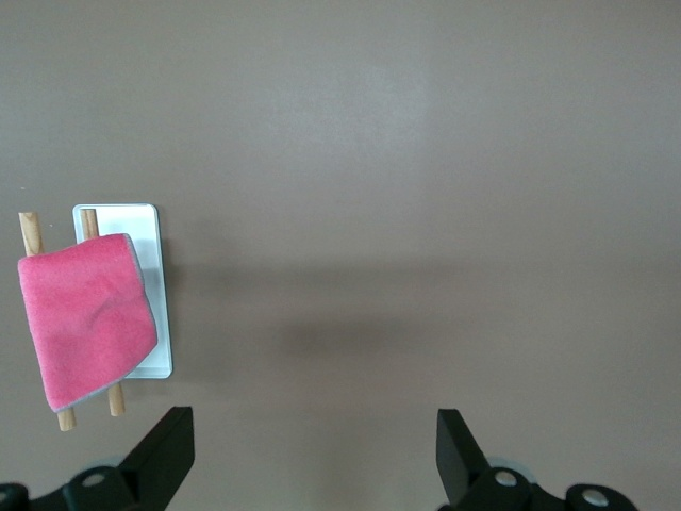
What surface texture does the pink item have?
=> Soft and fuzzy
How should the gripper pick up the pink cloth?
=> Pinch a fold of the fabric gently and lift it slowly so the sticks underneath don't roll away.
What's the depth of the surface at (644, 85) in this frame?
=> 490 mm.
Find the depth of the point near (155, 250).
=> 534 mm.
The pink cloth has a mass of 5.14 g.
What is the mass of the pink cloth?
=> 5.14 g
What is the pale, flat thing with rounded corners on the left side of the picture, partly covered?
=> It is a white rectangular tray or slab with rounded corners.
